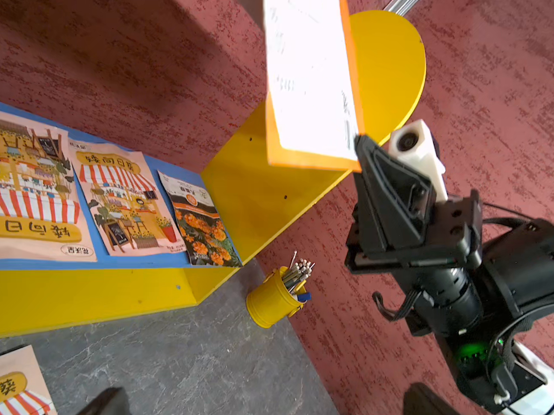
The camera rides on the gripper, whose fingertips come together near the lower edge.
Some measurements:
**Question:** what in-plane offset gets the end effector aligned with the orange seed bag @ (310, 70) in the wrist cam view
(Unit: mm) Digits only. Positive means right and up.
**Answer:** (27, 93)

**Question:** Would a 280 mm advance of the TCP along its approach vector fall short of the orange seed bag @ (310, 70)? Yes or no?
**Answer:** no

